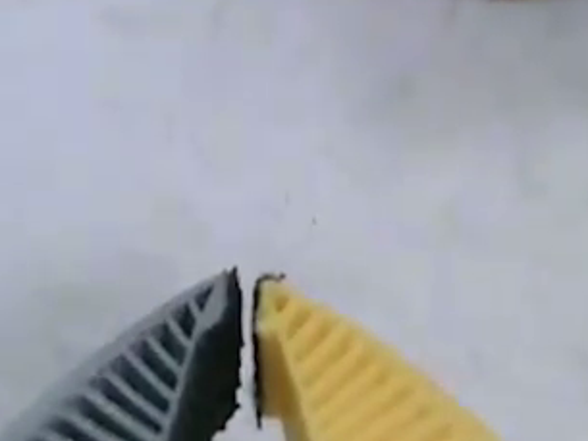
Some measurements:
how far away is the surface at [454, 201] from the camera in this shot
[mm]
It's about 169 mm away.
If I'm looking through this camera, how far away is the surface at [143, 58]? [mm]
It's 189 mm away.
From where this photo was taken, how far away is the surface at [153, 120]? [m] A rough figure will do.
Approximately 0.18 m.
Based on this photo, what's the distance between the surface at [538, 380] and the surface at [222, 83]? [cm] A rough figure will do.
About 9 cm.
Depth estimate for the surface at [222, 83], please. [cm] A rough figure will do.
Roughly 18 cm.
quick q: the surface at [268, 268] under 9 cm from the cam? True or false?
false
